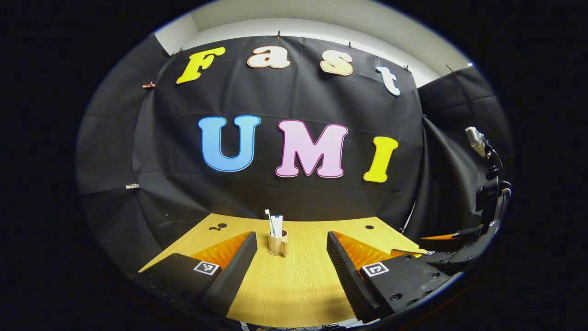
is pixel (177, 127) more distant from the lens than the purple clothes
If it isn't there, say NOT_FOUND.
NOT_FOUND
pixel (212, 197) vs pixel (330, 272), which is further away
pixel (212, 197)
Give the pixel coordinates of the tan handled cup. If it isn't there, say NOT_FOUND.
(278, 244)
